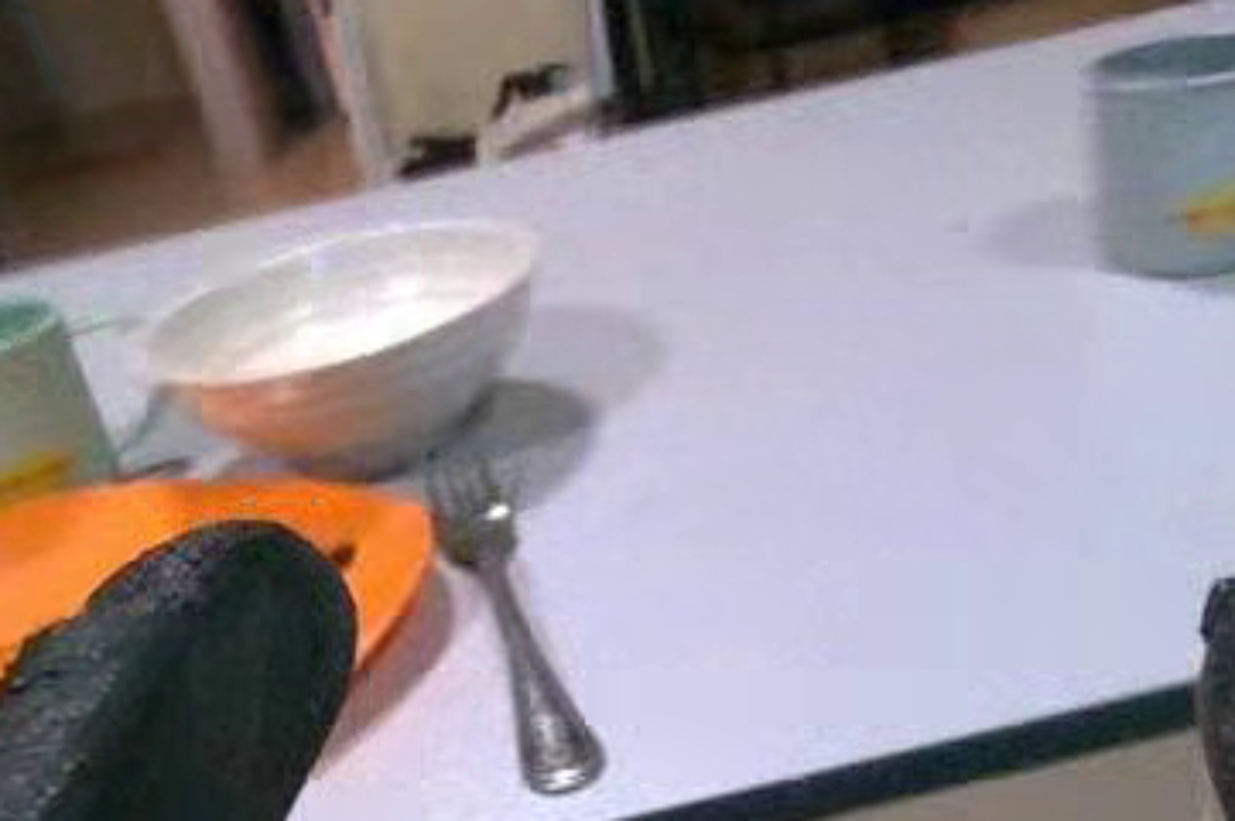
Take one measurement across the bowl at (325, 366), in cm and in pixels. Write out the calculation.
Actual size: about 12.7 cm
Opposite edges: (203, 420), (529, 277)
Size in the image = sqrt((529 - 203)^2 + (420 - 277)^2) = 356 px
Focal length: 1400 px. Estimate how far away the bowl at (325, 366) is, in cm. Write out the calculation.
Depth = focal length * actual size / size in the image = 1400 * 12.7 / 356 = 49.9 cm
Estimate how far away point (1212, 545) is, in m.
0.390
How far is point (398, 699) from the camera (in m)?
0.400
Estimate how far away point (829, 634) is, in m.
0.390
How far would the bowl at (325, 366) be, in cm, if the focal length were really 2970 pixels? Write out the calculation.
Depth = focal length * actual size / size in the image = 2970 * 12.7 / 356 = 106.0 cm
